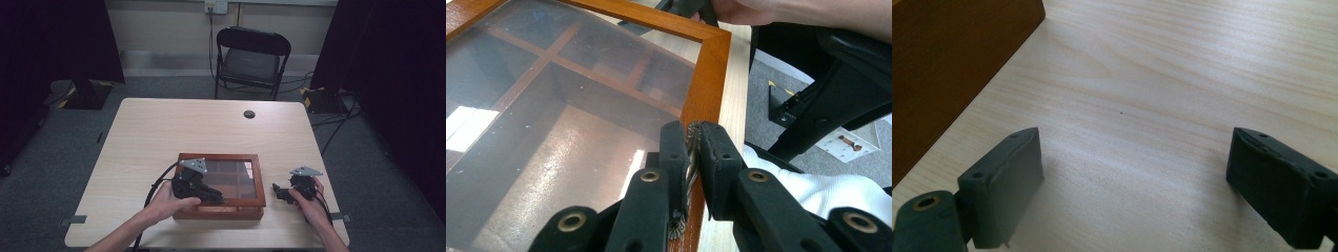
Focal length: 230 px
how much further is pixel <861, 106> than pixel <782, 227> from the cam
Roughly is fine.
The gap is 32 cm.
How much distance separates the camera from pixel <724, 142>? Roughly is fine.
It's roughly 9 cm from the lens.
Need the closer of pixel <780, 189> and pixel <854, 159> to the camera.
Pixel <780, 189>, by the look of it.
camera to pixel <864, 183> distance pls
Roughly is fine.
Maybe 33 cm.
Guess how far pixel <545, 185> is from the lens. Roughly is fine.
Around 14 cm.
What is the direct line distance between pixel <854, 159> and pixel <724, 142>? Roughly is fine.
That's roughly 196 cm.
